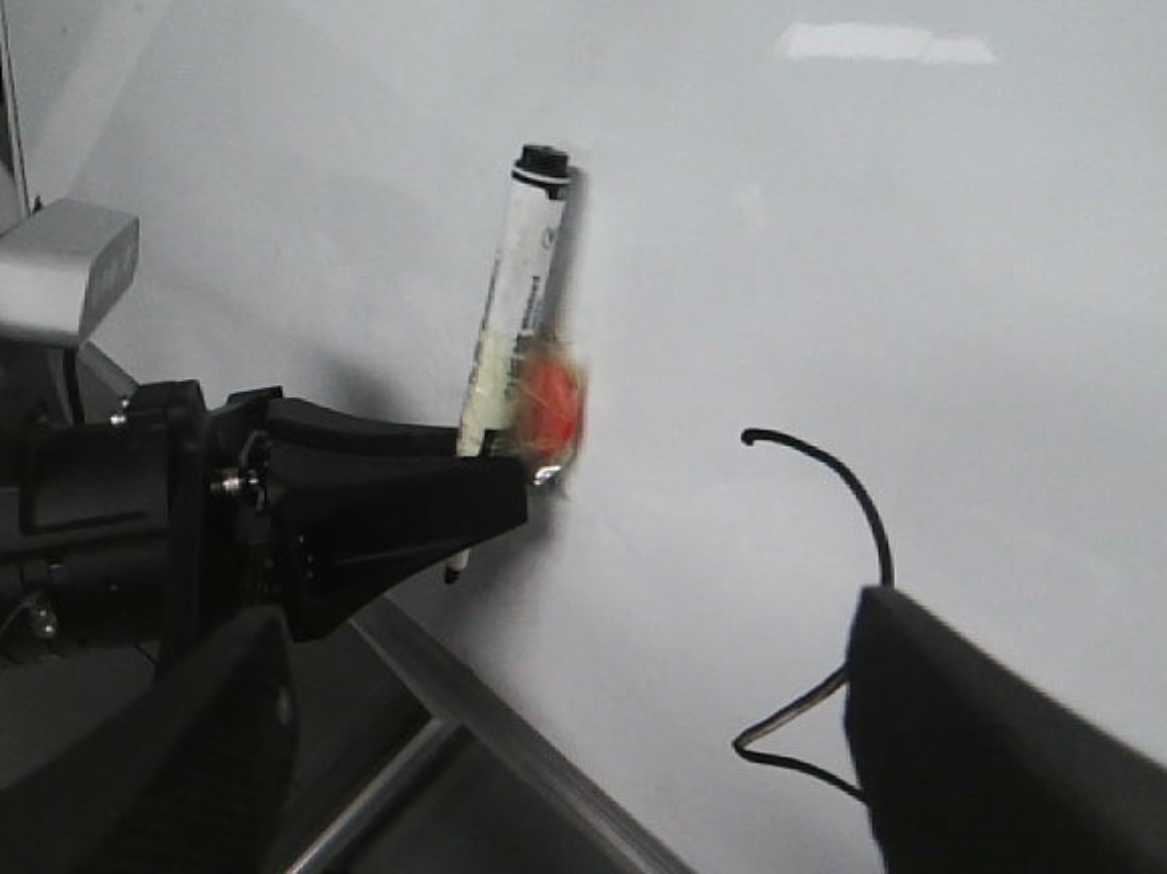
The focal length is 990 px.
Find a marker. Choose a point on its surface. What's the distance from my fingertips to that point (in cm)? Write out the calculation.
Where the fingertips would meet: at (575, 669), depth ≈ 11.7 cm
Marker: at (542, 174), depth ≈ 25.6 cm
Ahead = object depth − fingertip depth = 25.6 − 11.7 = 13.9 cm
Right of the fingertips ≈ -0.8 cm
Down from the fingertips ≈ -9.0 cm
Straight-line distance = √(ahead² + right² + down²) = √(13.9² + (-0.8)² + (-9.0)²) = 16.6 cm
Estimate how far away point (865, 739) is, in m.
0.11
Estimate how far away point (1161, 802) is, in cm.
7.1
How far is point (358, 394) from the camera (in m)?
0.40
